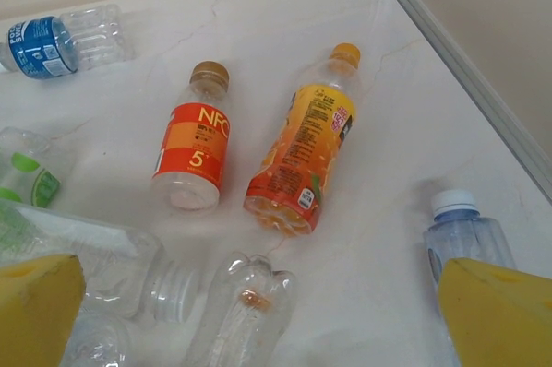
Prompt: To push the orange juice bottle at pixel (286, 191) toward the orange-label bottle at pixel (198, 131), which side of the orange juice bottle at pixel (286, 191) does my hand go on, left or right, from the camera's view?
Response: right

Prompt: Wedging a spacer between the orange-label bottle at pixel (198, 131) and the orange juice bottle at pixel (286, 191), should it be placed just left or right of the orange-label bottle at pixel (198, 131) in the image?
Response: right

